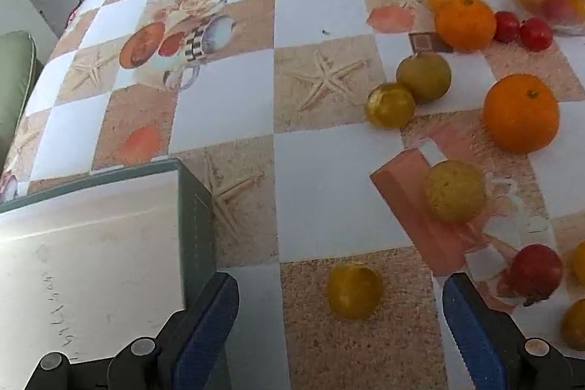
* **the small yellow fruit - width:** 0.8 inches
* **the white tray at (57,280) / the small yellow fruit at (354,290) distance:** 6.4 inches
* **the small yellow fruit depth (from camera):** 4.8 inches
